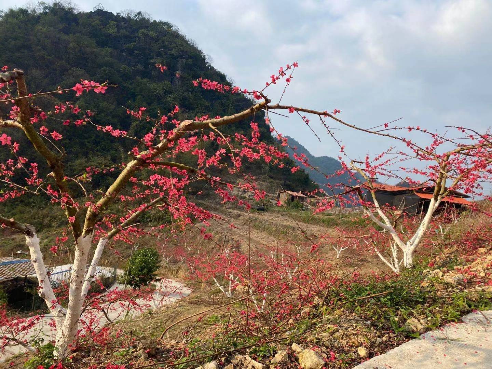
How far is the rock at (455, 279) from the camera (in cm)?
355.1
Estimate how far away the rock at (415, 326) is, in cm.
251.6
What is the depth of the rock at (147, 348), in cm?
270.9
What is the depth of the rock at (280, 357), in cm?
213.7
